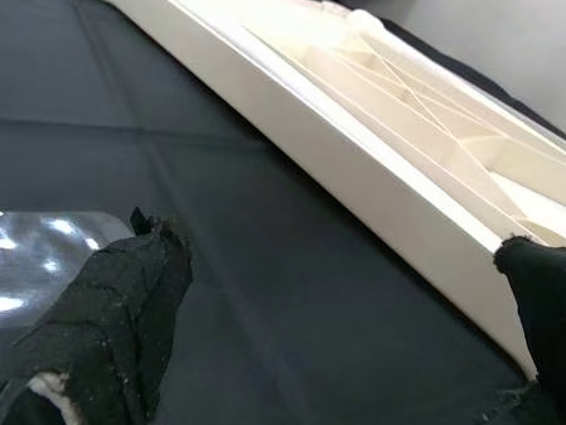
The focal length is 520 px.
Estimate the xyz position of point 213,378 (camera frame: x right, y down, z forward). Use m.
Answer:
(-0.019, 0.046, 0.147)

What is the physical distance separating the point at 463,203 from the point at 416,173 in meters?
0.030

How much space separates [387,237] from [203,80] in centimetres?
16.7

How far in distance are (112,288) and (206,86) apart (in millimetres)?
270

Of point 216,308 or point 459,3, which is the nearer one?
point 216,308

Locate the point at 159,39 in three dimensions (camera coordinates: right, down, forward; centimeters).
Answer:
(-8.4, -11.8, 35.1)

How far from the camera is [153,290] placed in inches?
3.26

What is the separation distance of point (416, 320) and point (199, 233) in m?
0.093

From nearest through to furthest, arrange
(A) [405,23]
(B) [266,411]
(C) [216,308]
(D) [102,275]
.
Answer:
(D) [102,275], (B) [266,411], (C) [216,308], (A) [405,23]

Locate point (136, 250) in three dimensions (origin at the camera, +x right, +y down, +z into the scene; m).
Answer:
(-0.024, 0.006, 0.086)

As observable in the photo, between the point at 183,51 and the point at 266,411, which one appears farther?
the point at 183,51

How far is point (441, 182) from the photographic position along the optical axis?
24.8cm

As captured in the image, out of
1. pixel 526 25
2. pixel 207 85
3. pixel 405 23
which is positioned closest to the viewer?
pixel 207 85

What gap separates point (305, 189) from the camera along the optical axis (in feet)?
0.857

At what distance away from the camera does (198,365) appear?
149mm

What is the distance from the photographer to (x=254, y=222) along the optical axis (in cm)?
22.0

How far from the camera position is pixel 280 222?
8.96 inches

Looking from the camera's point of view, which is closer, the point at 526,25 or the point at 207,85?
the point at 207,85

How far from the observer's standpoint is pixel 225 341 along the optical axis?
0.160m

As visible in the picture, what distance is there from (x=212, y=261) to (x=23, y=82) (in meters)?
0.138

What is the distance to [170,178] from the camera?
0.227m

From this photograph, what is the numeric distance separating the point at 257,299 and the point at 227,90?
16.4 cm

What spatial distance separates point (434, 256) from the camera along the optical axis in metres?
0.209
